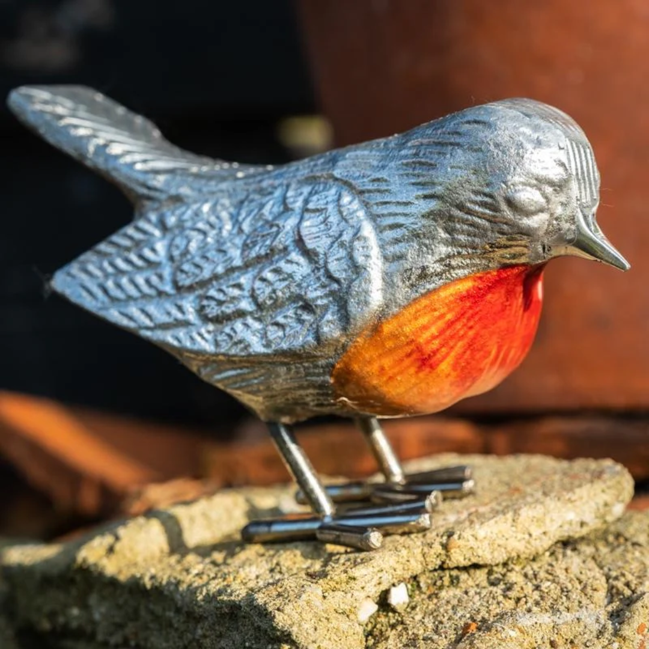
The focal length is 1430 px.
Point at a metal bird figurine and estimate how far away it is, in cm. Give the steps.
Position in the image: (336, 273)
Opposite edges: (63, 268), (627, 268)
Size in the image = 627 - 63 = 564 px
True size ~ 14.5 cm
Distance = focal length * true size / size in the image = 1430 * 14.5 / 564 = 36.8 cm
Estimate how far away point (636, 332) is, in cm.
49.6
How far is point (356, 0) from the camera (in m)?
0.509
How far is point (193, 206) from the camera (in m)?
0.398
